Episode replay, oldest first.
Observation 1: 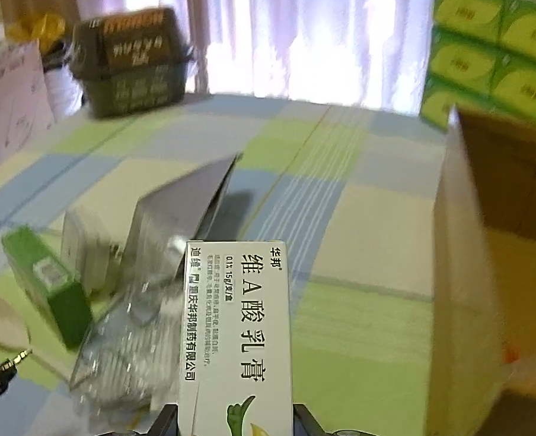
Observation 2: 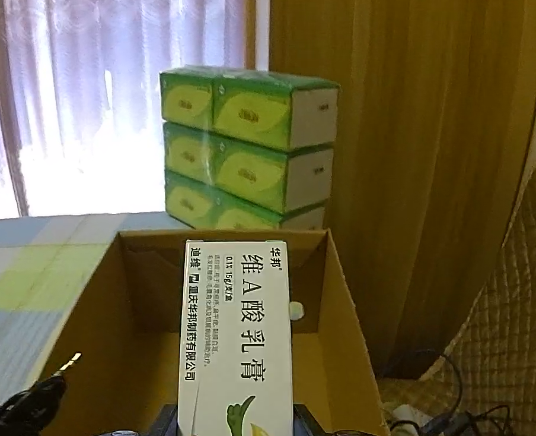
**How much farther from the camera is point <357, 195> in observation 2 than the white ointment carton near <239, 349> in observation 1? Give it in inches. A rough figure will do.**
26 inches

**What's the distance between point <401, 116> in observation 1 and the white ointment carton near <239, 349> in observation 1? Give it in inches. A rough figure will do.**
27 inches

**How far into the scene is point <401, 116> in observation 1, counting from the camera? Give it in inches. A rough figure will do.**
29 inches

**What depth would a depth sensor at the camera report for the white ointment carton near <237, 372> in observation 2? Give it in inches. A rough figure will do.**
5 inches

